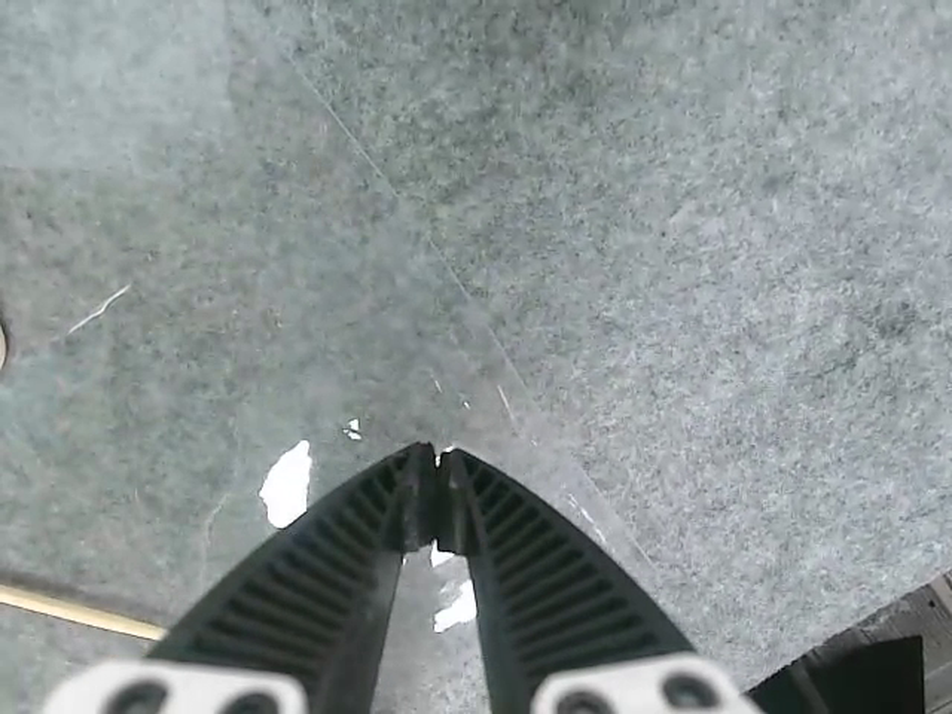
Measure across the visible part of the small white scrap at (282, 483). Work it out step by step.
Real span ≈ 1.5 cm
Endpoints: (265, 481), (308, 486)
Span in pixels = √((308 - 265)² + (486 - 481)²) = 43 px
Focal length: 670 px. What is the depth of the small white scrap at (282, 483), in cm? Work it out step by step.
Depth = focal length · real span / span in pixels = 670 · 1.5 / 43 = 23.4 cm
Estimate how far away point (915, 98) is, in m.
0.204
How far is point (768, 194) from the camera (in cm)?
21.2
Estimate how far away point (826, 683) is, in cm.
111.3
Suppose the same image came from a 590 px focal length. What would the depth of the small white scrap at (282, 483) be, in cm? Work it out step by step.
Depth = focal length · real span / span in pixels = 590 · 1.5 / 43 = 20.6 cm
